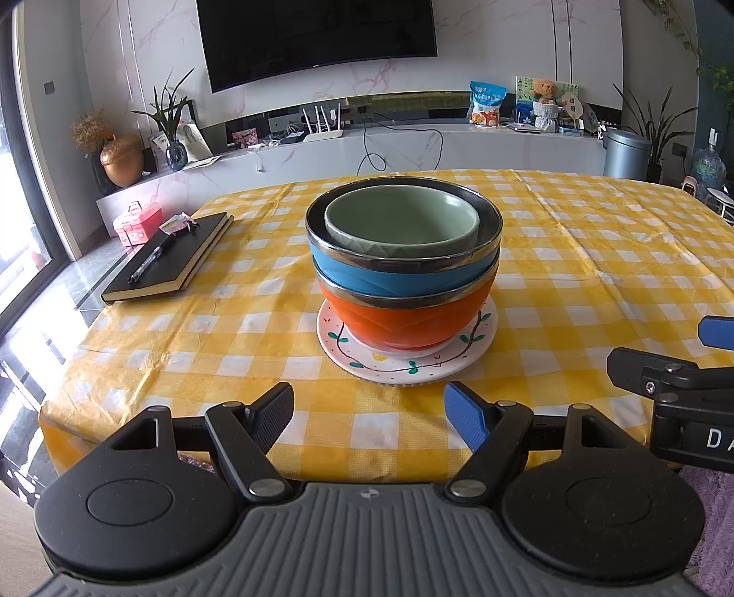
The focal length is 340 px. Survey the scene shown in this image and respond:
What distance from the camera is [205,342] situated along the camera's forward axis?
29.3 centimetres

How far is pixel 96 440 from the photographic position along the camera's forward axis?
0.689 feet

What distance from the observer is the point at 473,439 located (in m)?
0.103

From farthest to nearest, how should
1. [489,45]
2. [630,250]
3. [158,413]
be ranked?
[489,45], [630,250], [158,413]

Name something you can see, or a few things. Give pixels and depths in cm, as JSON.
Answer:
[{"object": "notebook", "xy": [170, 260], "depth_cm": 39.2}, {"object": "plate", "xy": [452, 363], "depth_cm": 22.4}, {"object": "blue bowl", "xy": [390, 278], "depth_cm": 17.3}, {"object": "desk", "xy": [597, 257], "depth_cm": 33.5}, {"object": "orange bowl", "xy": [404, 322], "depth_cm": 19.0}, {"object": "small green bowl", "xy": [402, 225], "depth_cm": 23.0}]

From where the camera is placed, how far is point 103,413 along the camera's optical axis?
0.229m

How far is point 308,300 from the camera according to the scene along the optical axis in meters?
0.325

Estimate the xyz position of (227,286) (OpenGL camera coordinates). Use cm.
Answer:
(-15.8, 2.3, -36.4)

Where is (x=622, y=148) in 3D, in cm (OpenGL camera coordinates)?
(117.9, 73.5, -113.3)

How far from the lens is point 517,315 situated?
27.7cm

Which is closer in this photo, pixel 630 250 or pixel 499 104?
pixel 630 250

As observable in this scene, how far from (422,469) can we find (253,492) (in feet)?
0.492

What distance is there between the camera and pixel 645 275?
0.298 meters

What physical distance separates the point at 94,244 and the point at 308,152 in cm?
166.2

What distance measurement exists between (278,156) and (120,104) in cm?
125.4

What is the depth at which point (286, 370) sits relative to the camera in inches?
10.15

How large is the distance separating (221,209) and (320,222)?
1.564ft

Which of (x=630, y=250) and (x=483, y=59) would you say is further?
(x=483, y=59)
